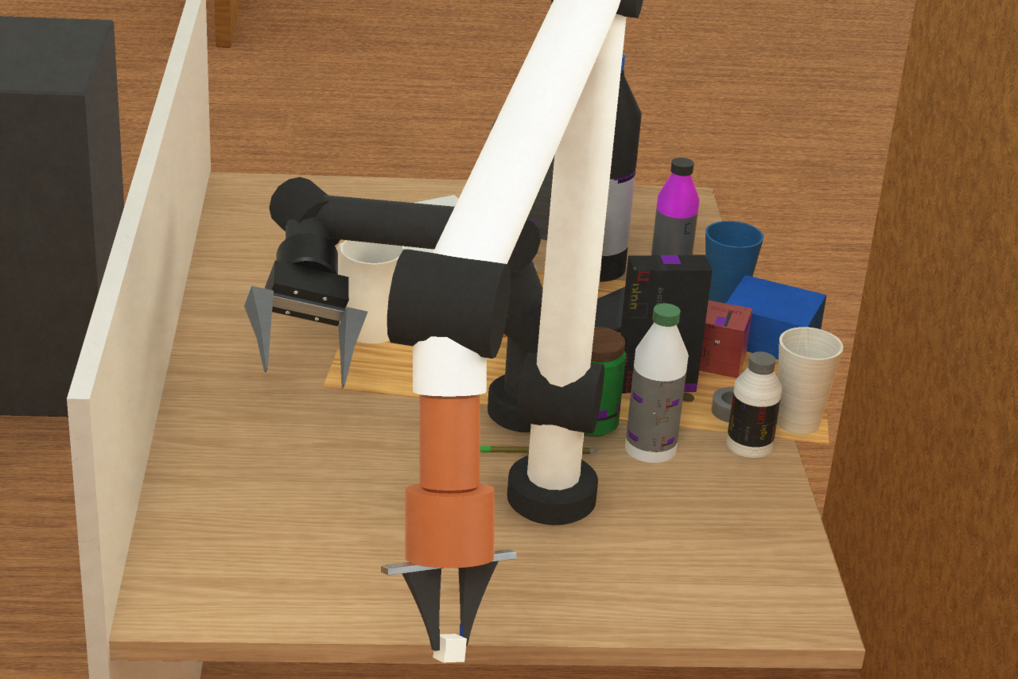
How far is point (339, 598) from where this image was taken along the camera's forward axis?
1842 millimetres

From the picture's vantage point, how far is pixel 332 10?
16.989 feet

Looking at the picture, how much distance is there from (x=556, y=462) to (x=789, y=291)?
0.537 m

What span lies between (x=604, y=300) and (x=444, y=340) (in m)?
1.015

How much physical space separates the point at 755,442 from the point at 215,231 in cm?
86.0

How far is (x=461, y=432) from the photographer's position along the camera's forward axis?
1.405 meters

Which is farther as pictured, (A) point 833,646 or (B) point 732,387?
(B) point 732,387

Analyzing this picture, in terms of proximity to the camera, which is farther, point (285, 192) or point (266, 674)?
point (266, 674)

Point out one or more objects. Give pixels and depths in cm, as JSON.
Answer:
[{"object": "bottle", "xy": [657, 389], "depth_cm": 203.5}]

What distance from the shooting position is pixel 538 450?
1951mm

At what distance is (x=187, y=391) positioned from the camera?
2.159 metres

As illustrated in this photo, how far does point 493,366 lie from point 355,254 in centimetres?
23.0

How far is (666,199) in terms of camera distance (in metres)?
2.403

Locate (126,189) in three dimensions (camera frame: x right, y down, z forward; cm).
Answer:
(-87.6, -34.3, 411.9)

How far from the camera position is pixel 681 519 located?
1994 mm

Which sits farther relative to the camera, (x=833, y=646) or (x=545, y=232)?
(x=545, y=232)

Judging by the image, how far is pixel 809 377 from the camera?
210.1cm

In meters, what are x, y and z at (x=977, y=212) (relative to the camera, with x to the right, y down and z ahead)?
(0.603, -0.163, 2.315)
